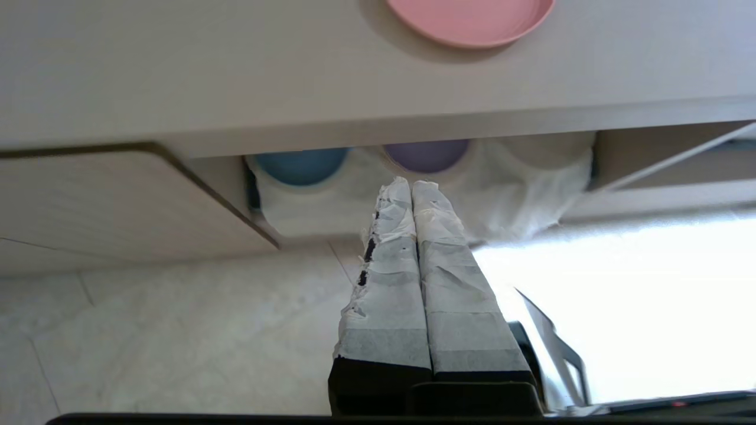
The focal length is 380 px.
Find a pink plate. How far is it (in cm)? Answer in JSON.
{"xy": [471, 24], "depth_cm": 40.5}
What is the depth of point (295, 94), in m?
0.373
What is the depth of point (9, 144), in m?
0.351
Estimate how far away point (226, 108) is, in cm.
36.5
